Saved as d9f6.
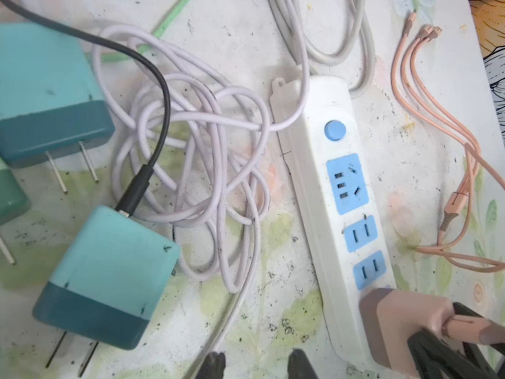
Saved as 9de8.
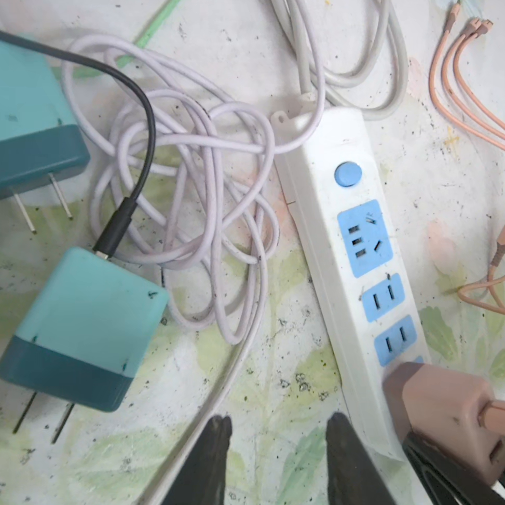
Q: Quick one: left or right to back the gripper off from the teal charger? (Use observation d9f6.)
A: right
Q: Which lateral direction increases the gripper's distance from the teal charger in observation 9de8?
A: right
